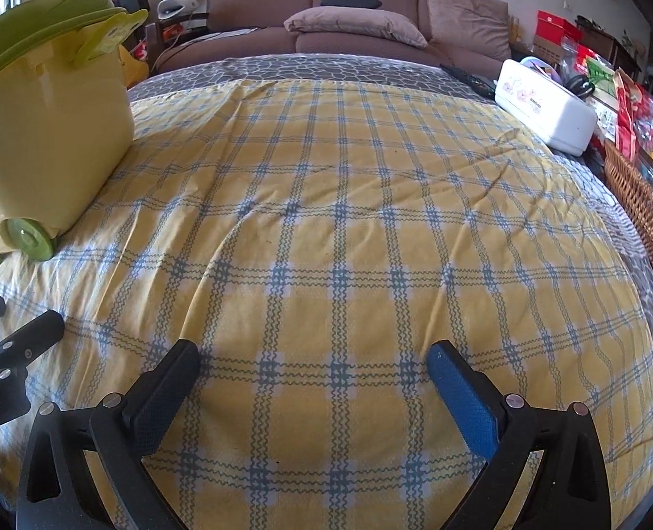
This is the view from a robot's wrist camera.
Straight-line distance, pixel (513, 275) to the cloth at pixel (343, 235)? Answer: 10.6 cm
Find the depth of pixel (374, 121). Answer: 24.5 cm
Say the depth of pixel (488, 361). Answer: 10.7 cm
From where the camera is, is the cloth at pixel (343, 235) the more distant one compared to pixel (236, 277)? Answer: yes
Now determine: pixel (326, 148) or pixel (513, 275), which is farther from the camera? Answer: pixel (326, 148)
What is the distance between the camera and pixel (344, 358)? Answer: 10.8 cm
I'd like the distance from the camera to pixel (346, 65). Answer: 40.7 cm
